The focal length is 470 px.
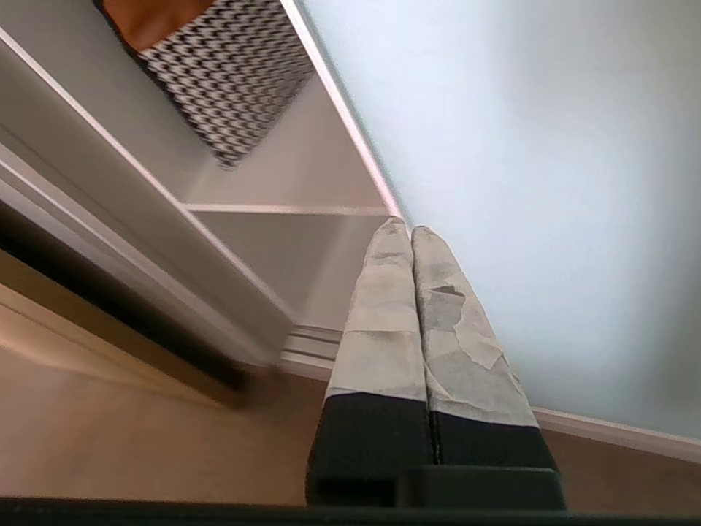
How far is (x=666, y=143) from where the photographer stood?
1.019 feet

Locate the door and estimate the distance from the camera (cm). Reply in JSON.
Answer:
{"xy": [588, 183], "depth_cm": 36.2}

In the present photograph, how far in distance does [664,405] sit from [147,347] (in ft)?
2.910

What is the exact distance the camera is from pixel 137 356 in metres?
0.910

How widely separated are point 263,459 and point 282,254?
1.525ft

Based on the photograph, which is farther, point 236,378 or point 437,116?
point 236,378

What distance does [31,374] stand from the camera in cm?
161.3

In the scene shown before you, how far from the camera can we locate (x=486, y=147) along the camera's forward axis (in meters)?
0.370

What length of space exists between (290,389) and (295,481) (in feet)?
0.695

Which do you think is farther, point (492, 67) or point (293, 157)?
point (293, 157)

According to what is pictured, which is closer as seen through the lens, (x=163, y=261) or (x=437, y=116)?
(x=437, y=116)

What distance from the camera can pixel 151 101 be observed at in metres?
0.737

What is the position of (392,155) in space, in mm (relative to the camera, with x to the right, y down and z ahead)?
(37, -95, 415)

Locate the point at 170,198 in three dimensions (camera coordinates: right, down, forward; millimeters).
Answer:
(-298, -107, 789)

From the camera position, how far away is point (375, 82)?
0.358 meters

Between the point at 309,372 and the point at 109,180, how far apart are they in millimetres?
600

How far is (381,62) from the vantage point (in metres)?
0.342

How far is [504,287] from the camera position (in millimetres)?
521
